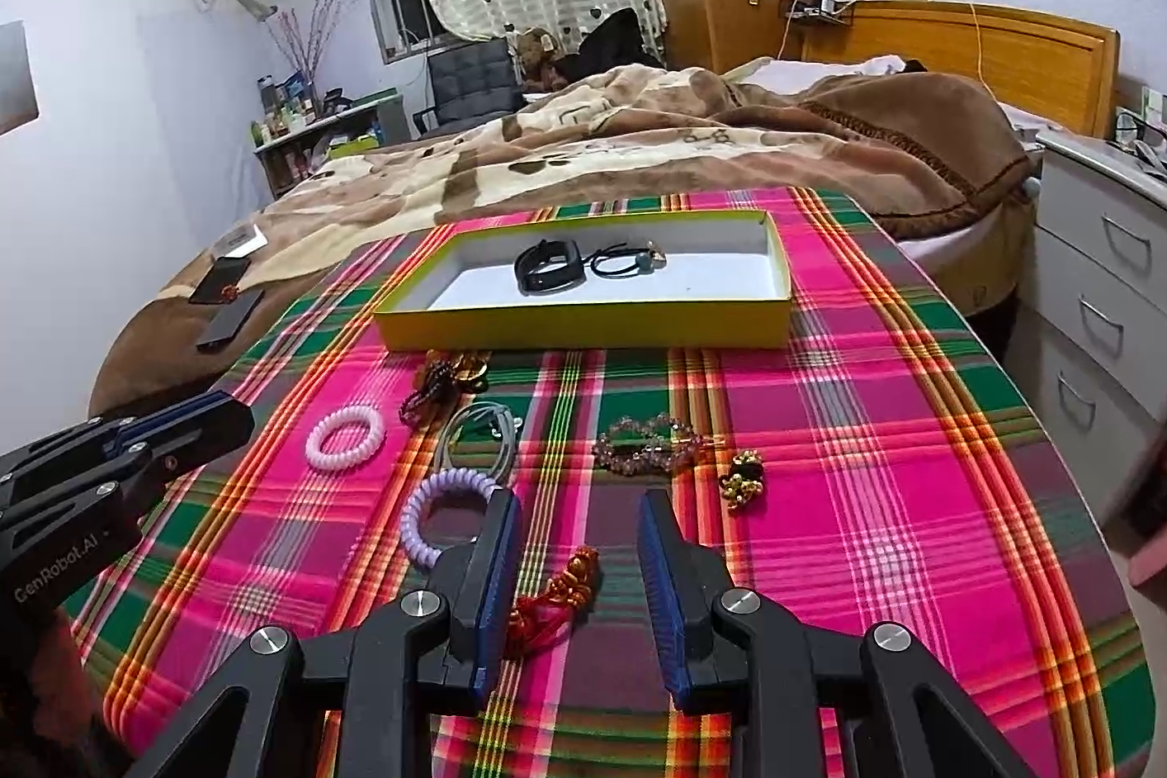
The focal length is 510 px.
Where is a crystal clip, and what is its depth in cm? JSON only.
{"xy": [645, 444], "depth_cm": 23.9}
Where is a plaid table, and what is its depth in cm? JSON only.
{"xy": [909, 486], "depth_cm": 18.8}
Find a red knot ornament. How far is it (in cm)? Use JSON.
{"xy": [563, 597], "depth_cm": 17.9}
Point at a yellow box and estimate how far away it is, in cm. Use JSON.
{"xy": [579, 329], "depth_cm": 30.7}
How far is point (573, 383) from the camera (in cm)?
29.2
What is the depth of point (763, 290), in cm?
33.8
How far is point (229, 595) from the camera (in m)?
0.196
